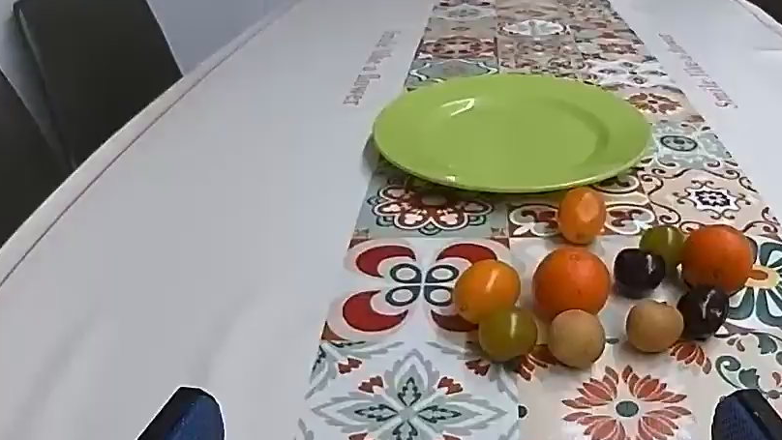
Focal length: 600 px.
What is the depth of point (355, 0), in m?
0.995
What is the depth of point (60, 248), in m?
0.373
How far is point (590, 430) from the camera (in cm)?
24.7
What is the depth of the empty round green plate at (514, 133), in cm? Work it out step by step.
True size ≈ 22.2 cm
Edges: (371, 132), (652, 132)
Size in the image = 652 − 371 = 281 px
Depth = focal length × true size ÷ size in the image = 600 × 22.2 ÷ 281 = 47.4 cm
